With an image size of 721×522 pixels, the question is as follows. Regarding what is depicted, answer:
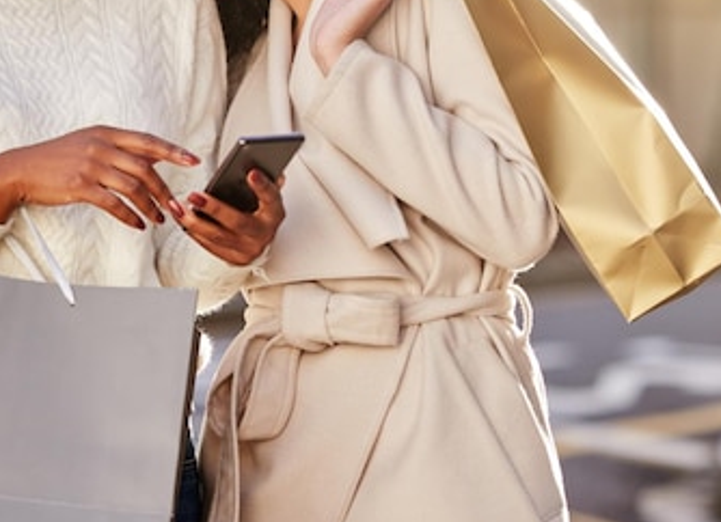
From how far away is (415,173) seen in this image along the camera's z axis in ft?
9.22

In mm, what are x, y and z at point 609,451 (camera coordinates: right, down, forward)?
(1109, 850, 9866)

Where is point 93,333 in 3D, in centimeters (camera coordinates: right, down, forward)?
(-30, 8, 251)

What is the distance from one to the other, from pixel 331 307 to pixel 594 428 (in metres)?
7.73

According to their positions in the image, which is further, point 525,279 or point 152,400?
point 525,279

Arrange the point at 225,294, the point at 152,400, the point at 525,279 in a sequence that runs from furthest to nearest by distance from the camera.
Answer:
the point at 525,279
the point at 225,294
the point at 152,400

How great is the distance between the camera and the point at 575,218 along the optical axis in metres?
2.82

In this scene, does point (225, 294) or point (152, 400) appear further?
point (225, 294)

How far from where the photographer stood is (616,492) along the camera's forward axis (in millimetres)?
8929

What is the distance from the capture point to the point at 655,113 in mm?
2810

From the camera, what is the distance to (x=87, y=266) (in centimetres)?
279

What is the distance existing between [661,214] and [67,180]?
767mm

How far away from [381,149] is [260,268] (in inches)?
10.1

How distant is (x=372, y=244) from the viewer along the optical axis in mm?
2848

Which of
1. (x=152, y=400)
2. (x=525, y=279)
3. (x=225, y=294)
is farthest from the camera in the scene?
(x=525, y=279)

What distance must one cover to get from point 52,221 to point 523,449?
683 millimetres

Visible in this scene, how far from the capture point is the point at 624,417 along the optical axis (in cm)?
1086

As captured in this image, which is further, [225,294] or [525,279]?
[525,279]

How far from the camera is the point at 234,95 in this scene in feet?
10.4

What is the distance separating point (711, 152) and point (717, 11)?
1.85 m

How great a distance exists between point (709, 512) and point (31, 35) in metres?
6.19

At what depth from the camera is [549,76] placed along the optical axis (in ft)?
9.27

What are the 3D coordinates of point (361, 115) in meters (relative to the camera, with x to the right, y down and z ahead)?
(0.00, -0.19, 2.84)
